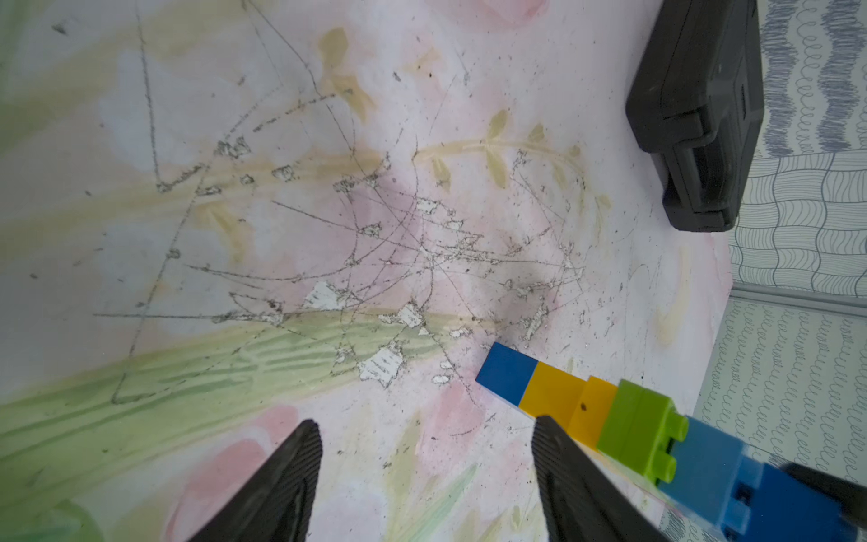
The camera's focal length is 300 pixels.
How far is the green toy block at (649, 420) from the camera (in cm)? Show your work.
True span ≈ 3.1 cm
Opposite edges: (632, 469), (660, 394)
Apparent span = sqrt((660 - 632)^2 + (469 - 394)^2) = 80 px
Depth = focal length * true span / apparent span = 300 * 3.1 / 80 = 11.6 cm
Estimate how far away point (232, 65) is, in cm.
12.0
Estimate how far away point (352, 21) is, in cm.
14.5
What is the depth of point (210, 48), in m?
0.12
